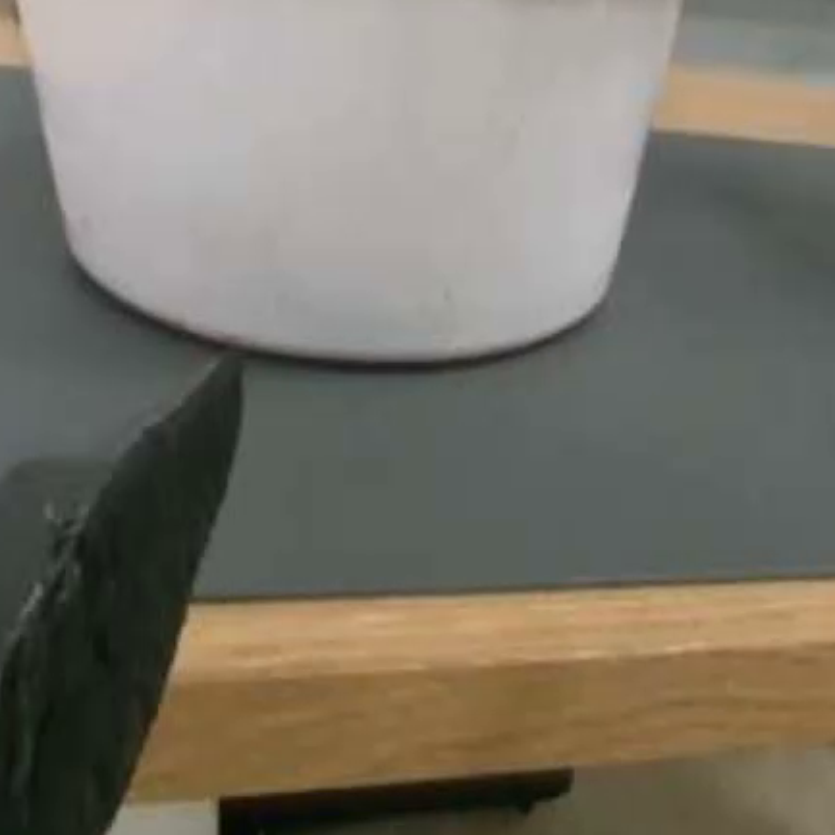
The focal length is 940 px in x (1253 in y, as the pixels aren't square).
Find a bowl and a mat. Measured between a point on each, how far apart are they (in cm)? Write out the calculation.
Bowl: pixel (348, 134), depth ≈ 26.2 cm
Mat: pixel (760, 373), depth ≈ 34.8 cm
Offset in the image plane ≈ 14.4 cm
Depth offset = 34.8 - 26.2 = 8.6 cm
Straight-line distance = sqrt(offset in the image plane^2 + depth offset^2) = sqrt(14.4^2 + 8.6^2) = 16.8 cm
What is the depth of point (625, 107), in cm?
30.4
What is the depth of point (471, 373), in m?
0.31
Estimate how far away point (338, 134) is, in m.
0.26
